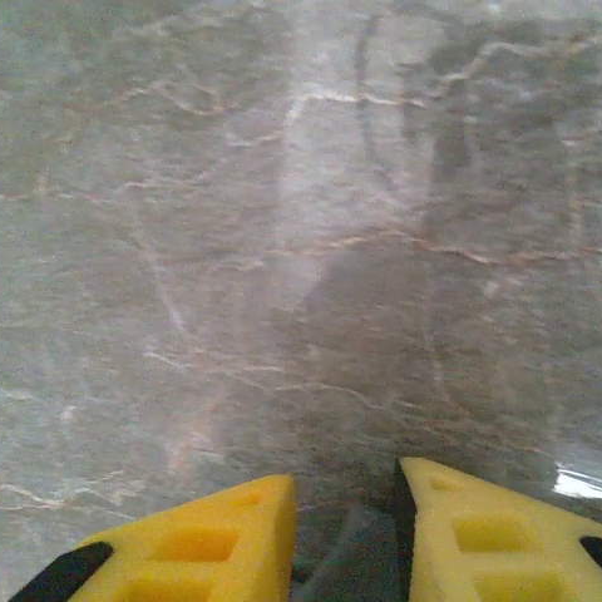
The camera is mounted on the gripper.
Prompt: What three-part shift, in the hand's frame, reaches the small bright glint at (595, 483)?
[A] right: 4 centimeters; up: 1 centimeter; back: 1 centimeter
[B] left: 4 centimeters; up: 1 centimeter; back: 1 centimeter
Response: A

